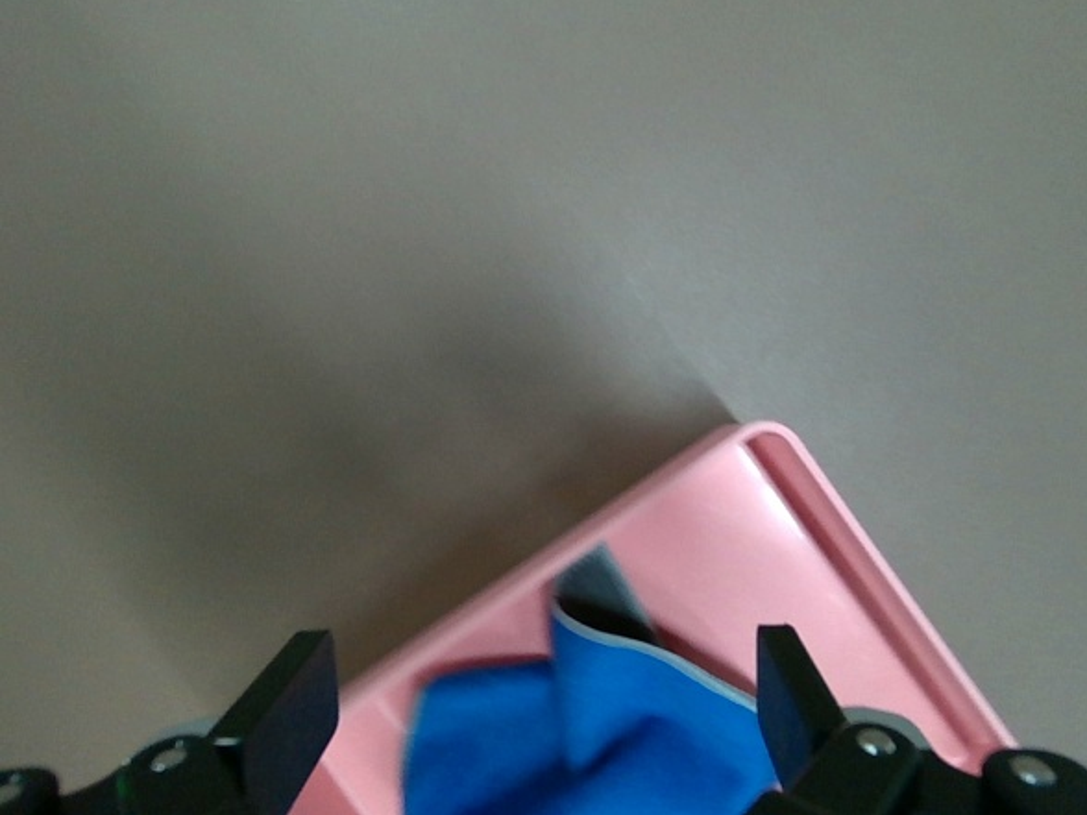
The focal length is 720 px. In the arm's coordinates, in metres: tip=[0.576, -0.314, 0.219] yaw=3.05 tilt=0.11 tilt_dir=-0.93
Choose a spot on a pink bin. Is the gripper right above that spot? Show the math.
Pink bin: pixel (736, 538)
Spot straight below the gripper: (602, 470)
Offset right in the picture ≈ 0.072 m
Offset up in the picture ≈ -0.037 m
Picture right, in the arm's axes = (cos(yaw), sin(yaw)) = (cos(3.05), sin(3.05)) = (-0.996, 0.091)
Picture up, in the arm's axes = (-sin(yaw), cos(yaw)) = (-0.091, -0.996)
Move = offset right × picture right + offset up × picture up = 0.072 × (-0.996, 0.091) + (-0.037) × (-0.091, -0.996) = (-0.068, 0.043) m
Goal = tip + move = (0.576, -0.314) + (-0.068, 0.043) = (0.508, -0.271) m
Length of the move = √((-0.068)² + 0.043²) = 0.080 m
Lined up (within 0.02 m)? 0.080 ≥ 0.02, so no
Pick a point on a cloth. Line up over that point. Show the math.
Cloth: pixel (614, 725)
Spot straight below the gripper: (602, 470)
Offset right in the picture ≈ 0.005 m
Offset up in the picture ≈ -0.129 m
Picture right, in the arm's axes = (cos(yaw), sin(yaw)) = (cos(3.05), sin(3.05)) = (-0.996, 0.091)
Picture up, in the arm's axes = (-sin(yaw), cos(yaw)) = (-0.091, -0.996)
Move = offset right × picture right + offset up × picture up = 0.005 × (-0.996, 0.091) + (-0.129) × (-0.091, -0.996) = (0.007, 0.129) m
Goal = tip + move = (0.576, -0.314) + (0.007, 0.129) = (0.583, -0.185) m
Length of the move = √(0.007² + 0.129²) = 0.129 m
Lined up before moving (within 0.02 m)? 0.129 ≥ 0.02, so no
